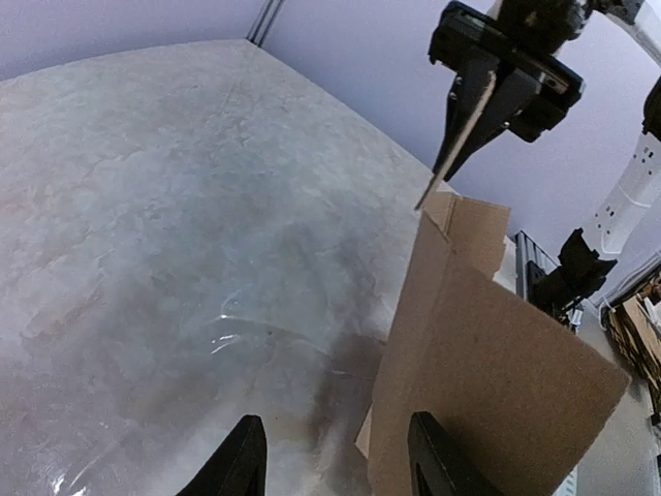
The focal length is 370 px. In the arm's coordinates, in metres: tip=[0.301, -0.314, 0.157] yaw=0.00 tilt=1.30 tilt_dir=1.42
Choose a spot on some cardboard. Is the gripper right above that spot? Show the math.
Cardboard: pixel (524, 395)
Going straight down, the gripper lands at: (225, 487)
Offset right in the picture: about 0.023 m
Offset up in the picture: about -0.006 m (measured in the arm's xy plane; from this camera angle, the point appears above the landing spot)
Picture right, in the arm's axes = (cos(yaw), sin(yaw)) = (cos(0.00), sin(0.00)) = (1.000, 0.000)
Picture up, in the arm's axes = (-sin(yaw), cos(yaw)) = (0.000, 1.000)
Move = offset right * picture right + offset up * picture up = 0.023 * (1.000, 0.000) + (-0.006) * (0.000, 1.000) = (0.023, -0.006) m
Goal = tip + move = (0.301, -0.314) + (0.023, -0.006) = (0.324, -0.320) m
Length of the move = sqrt(0.023^2 + (-0.006)^2) = 0.024 m
Lined up (within 0.02 m)? 0.024 >= 0.02, so no
